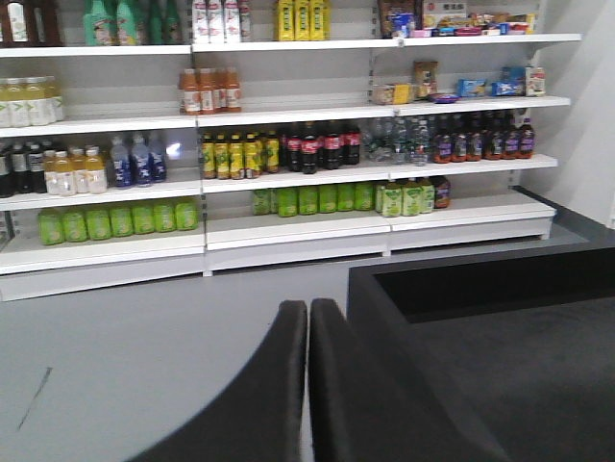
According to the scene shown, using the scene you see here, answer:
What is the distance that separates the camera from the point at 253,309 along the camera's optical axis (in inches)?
75.47

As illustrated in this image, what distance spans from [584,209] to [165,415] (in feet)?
7.313

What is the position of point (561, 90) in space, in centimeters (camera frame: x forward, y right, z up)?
(253.1, 135.6, 66.3)

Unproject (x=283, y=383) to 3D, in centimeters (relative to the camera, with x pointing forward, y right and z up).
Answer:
(7.9, -0.4, -2.8)

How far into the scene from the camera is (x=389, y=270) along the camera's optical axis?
615 mm

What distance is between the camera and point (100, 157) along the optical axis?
6.620 feet

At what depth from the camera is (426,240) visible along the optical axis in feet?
7.772

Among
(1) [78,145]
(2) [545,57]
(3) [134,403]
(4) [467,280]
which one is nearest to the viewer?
(4) [467,280]

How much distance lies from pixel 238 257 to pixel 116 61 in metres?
1.030

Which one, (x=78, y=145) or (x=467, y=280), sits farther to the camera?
(x=78, y=145)

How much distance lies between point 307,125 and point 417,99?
57.7 cm

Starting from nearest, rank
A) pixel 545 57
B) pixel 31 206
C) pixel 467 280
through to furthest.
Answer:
pixel 467 280
pixel 31 206
pixel 545 57

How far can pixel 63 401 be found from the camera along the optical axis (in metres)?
1.453

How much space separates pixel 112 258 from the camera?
2045 mm

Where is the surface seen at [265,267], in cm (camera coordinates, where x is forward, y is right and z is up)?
(226.1, -18.8, -24.2)

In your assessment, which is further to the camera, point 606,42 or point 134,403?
point 606,42

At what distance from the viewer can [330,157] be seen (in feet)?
7.477

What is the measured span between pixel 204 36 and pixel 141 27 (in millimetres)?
256

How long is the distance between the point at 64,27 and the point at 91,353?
54.07 inches

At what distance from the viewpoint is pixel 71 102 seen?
2155mm

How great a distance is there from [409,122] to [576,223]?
1.061 m

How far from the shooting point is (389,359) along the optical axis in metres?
0.516

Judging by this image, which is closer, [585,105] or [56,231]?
[56,231]
